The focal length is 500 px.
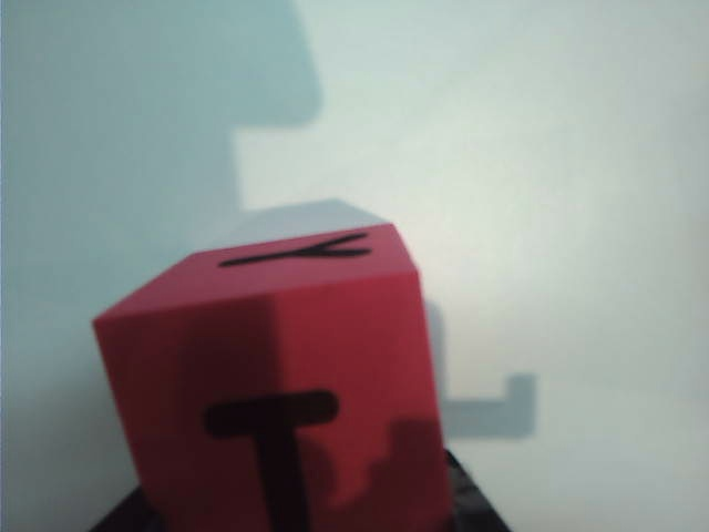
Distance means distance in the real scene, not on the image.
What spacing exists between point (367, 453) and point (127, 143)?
3.48 inches

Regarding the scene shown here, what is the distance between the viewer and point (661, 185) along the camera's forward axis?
0.403 feet

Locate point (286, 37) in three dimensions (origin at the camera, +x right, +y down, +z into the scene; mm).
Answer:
(-17, -51, 112)

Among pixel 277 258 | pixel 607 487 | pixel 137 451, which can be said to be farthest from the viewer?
pixel 607 487

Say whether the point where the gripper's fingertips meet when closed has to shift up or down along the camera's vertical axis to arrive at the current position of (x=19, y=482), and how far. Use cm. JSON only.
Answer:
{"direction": "down", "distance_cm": 2.0}

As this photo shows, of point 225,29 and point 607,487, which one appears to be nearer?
point 225,29

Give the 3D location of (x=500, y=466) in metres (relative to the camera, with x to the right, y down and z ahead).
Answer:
(0.037, 0.055, 0.139)

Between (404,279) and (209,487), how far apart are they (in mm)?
43

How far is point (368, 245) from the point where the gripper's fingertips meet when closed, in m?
0.043

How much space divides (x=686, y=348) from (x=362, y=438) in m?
0.102

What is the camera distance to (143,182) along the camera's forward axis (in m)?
0.118

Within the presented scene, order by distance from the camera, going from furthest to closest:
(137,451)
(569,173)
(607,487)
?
(607,487) > (569,173) > (137,451)

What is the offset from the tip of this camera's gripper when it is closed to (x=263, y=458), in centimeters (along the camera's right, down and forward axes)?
(-0.6, -0.9, -1.9)

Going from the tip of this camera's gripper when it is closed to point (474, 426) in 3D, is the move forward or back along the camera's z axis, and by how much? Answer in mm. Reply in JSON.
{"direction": "forward", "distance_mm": 41}

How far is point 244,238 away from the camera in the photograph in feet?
0.401

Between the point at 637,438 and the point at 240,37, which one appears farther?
the point at 637,438

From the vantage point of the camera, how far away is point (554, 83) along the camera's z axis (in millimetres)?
117

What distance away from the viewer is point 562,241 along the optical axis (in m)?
0.125

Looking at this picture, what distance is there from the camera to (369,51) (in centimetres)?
11.4

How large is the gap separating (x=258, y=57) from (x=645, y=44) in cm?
8.8

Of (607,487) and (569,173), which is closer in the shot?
(569,173)

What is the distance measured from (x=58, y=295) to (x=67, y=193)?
0.025 meters

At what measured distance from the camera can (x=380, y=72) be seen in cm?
11.5

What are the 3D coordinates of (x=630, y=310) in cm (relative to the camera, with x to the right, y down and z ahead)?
(6.8, 1.1, 13.0)

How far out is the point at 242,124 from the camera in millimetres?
116

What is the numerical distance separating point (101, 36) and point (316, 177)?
0.056 meters

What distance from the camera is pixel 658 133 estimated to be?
0.120m
